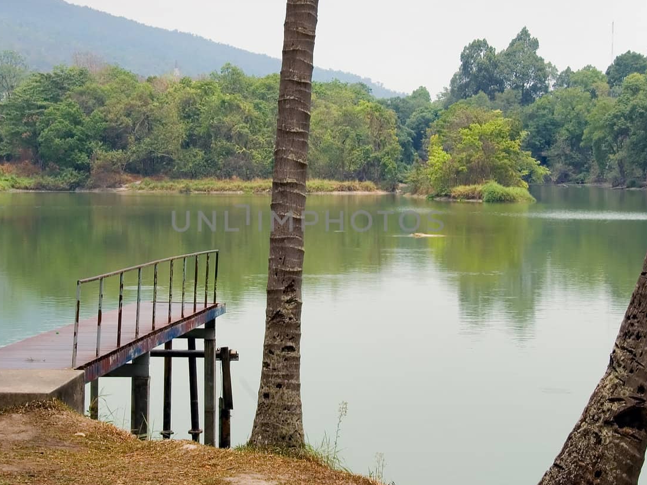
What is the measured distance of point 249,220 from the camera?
47373 millimetres

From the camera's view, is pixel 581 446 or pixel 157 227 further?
pixel 157 227

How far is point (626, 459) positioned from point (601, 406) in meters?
0.30

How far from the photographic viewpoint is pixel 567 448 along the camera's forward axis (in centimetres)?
571

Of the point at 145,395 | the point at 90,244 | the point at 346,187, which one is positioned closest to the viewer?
the point at 145,395

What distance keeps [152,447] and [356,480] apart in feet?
4.99

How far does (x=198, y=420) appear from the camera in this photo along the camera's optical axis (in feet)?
42.2

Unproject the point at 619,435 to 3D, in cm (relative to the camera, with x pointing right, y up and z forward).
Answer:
(159, -103, 558)

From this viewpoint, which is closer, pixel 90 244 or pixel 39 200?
pixel 90 244

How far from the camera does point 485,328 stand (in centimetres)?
1913

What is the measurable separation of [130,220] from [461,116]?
37.7 meters

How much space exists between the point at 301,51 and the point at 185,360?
8.72 m

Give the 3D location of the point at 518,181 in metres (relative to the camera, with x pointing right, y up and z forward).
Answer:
(13.21, 4.17, 69.98)

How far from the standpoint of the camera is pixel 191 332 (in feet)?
44.5

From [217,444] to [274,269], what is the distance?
4485 mm

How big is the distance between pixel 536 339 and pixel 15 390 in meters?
11.8

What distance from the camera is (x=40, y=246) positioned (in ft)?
107

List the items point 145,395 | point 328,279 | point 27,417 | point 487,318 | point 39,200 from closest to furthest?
point 27,417, point 145,395, point 487,318, point 328,279, point 39,200

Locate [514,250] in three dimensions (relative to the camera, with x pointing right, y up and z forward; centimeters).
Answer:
(621, -25, 3366)

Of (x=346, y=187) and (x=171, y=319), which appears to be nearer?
(x=171, y=319)

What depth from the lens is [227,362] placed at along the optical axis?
37.6ft

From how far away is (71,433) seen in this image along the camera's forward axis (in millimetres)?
7524

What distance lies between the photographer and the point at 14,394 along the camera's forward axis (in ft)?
26.1
